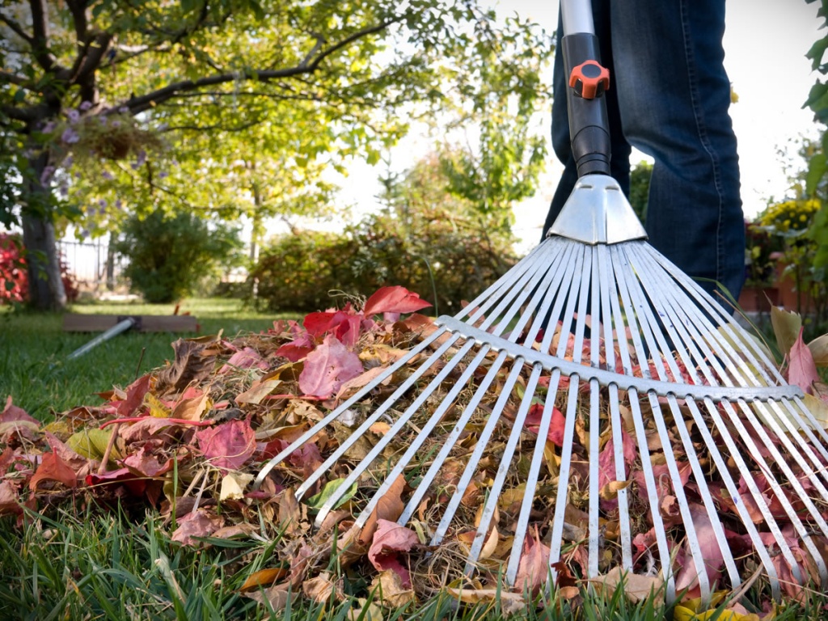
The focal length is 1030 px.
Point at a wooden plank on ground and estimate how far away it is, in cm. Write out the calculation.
Pixel: (141, 326)
Edge pixels: (63, 321), (197, 323)
Span in the image = sqrt((197 - 63)^2 + (323 - 321)^2) = 134 px
Physical span ≈ 53.5 cm
Distance from the camera = focal length * physical span / span in the image = 1030 * 53.5 / 134 = 411.2 cm
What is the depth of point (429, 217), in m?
5.487
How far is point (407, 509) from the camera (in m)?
2.158
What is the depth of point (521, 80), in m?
5.423
